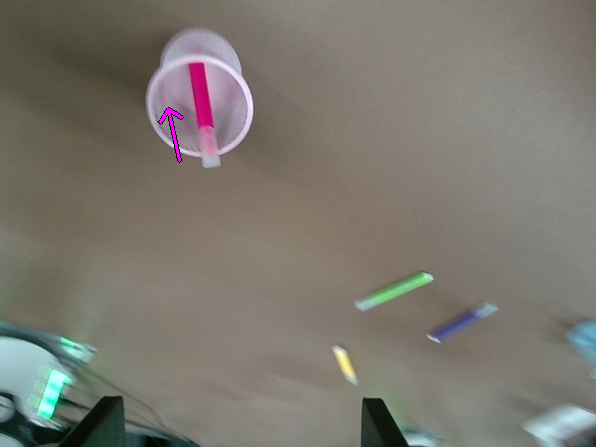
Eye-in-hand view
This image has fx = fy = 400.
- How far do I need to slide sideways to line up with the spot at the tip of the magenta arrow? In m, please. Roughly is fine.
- left 0.09 m
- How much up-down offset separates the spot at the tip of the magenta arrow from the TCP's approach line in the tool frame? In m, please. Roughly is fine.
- up 0.18 m
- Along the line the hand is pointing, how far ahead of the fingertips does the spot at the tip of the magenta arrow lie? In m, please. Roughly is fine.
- 0.24 m
